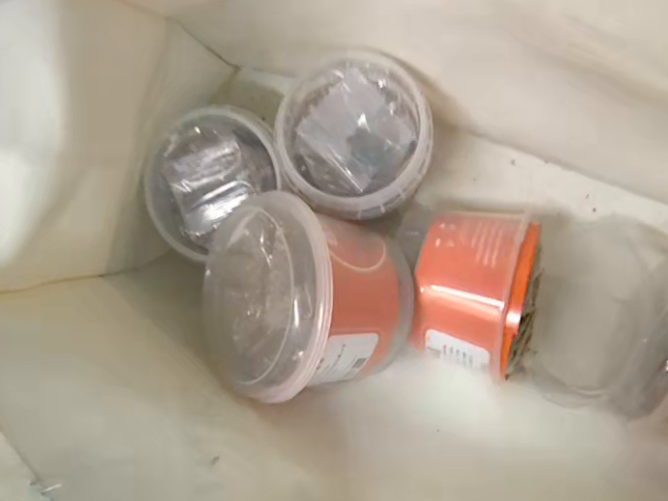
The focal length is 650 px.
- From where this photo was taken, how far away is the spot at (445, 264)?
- Approximately 26.5 centimetres
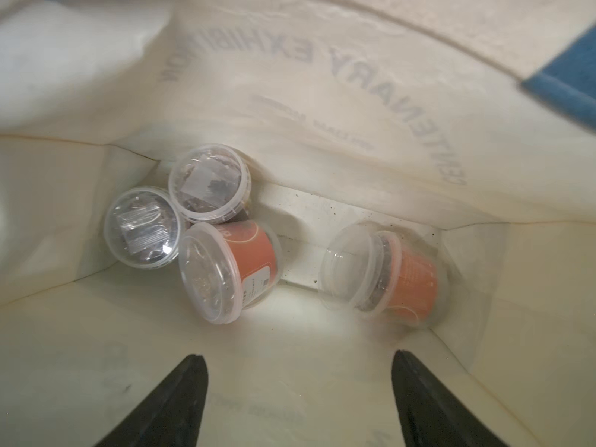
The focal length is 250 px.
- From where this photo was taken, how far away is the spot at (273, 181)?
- Approximately 25.1 centimetres
